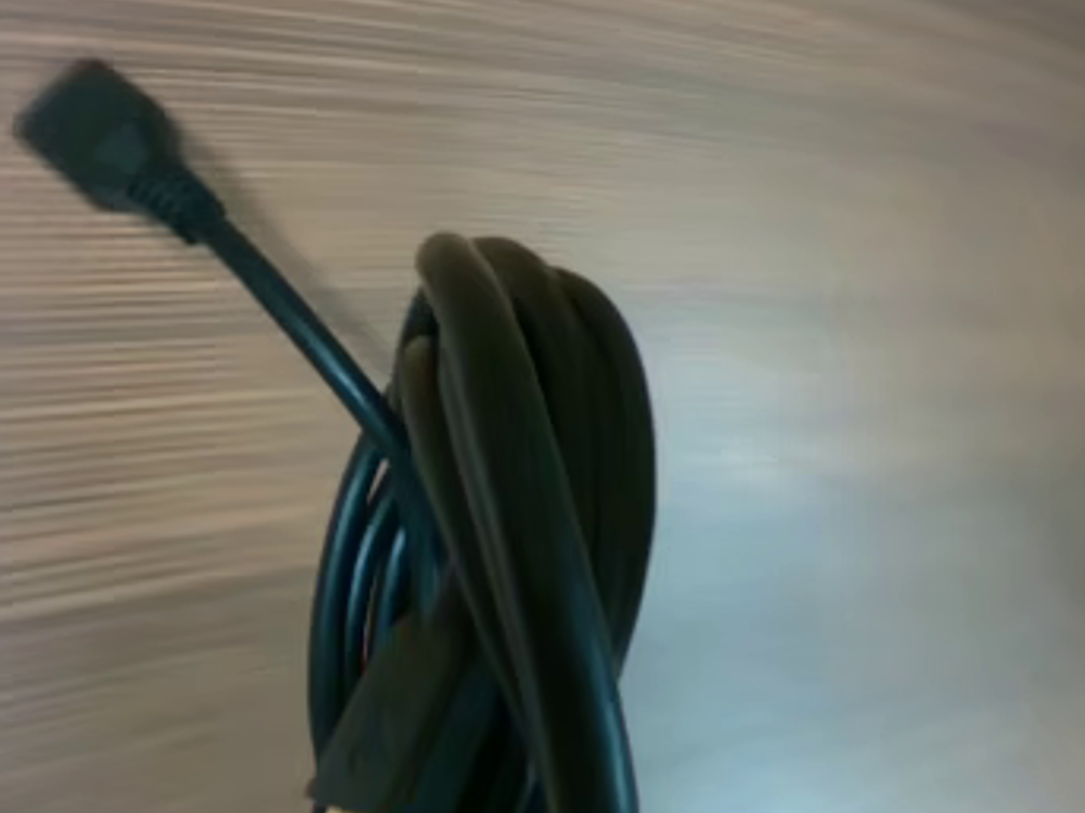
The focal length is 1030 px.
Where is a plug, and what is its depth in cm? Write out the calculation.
Position in the image: (96, 128)
Edges: (91, 201), (165, 115)
Apparent span = √((165 − 91)² + (201 − 115)²) = 113 px
Actual span ≈ 2.3 cm
Depth = focal length × actual span / apparent span = 1030 × 2.3 / 113 = 21.0 cm
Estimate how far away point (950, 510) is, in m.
0.351
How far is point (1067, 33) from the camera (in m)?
0.359
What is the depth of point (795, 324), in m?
0.302
